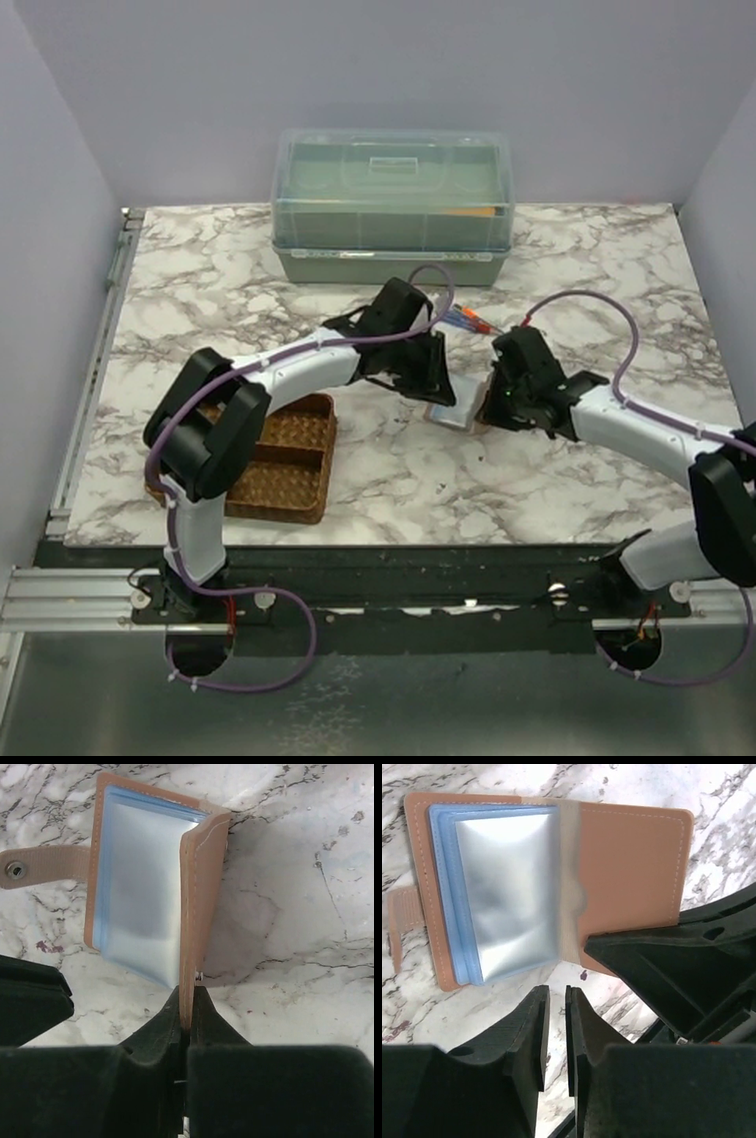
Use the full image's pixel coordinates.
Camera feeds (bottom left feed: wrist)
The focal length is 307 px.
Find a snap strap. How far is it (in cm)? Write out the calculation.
Location: (32, 865)
Opposite edges: (38, 847), (42, 882)
Size in pixels = sqrt((42 - 38)^2 + (882 - 847)^2) = 35 px
Real size: about 1.8 cm
Distance = focal length * real size / size in pixels = 307 * 1.8 / 35 = 15.8 cm
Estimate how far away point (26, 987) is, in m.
0.120
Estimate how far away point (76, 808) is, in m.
0.174
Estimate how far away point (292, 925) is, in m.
0.156
